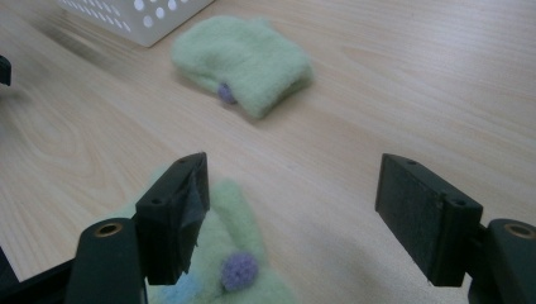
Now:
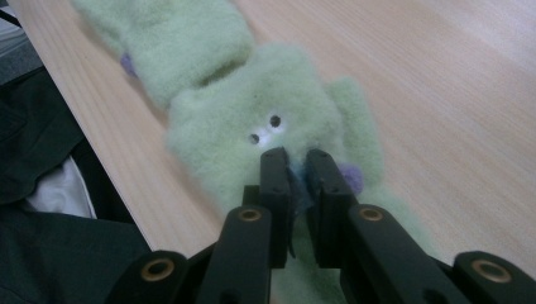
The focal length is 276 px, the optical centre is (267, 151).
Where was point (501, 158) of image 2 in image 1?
[365, 218]
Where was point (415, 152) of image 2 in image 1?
[295, 229]
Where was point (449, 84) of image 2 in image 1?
[319, 161]
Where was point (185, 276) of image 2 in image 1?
on the gripper
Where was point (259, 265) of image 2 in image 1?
on the gripper
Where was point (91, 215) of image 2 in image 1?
out of view
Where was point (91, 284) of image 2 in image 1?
out of view
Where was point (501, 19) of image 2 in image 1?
[354, 98]
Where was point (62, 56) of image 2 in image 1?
out of view
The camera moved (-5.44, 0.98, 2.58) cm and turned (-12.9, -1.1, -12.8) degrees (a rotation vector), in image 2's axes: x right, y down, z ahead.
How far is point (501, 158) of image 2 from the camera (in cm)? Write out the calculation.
Same point in image 1: (365, 218)
Lens distortion: small
Without the rotation = (365, 218) rotated by (12.9, 1.1, 12.8) degrees = (357, 175)
Shift in x = 357 − 501 = -144 px
Pixels from centre = 357 − 267 = 90 px
Depth = (focal length × move right − pixels from centre × move ahead) ÷ shift = (276 × (-5.44) − 90 × 2.58) ÷ (-144) = (-1501.44 − 232.2) ÷ (-144) = -1733.64 ÷ (-144) = 12.0 cm
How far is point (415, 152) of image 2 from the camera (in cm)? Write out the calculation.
Same point in image 1: (295, 229)
Lens distortion: small
Without the rotation = (295, 229) rotated by (12.9, 1.1, 12.8) degrees = (289, 170)
Shift in x = 289 − 415 = -126 px
Pixels from centre = 289 − 267 = 22 px
Depth = (focal length × move right − pixels from centre × move ahead) ÷ shift = (276 × (-5.44) − 22 × 2.58) ÷ (-126) = (-1501.44 − 56.76) ÷ (-126) = -1558.2 ÷ (-126) = 12.4 cm
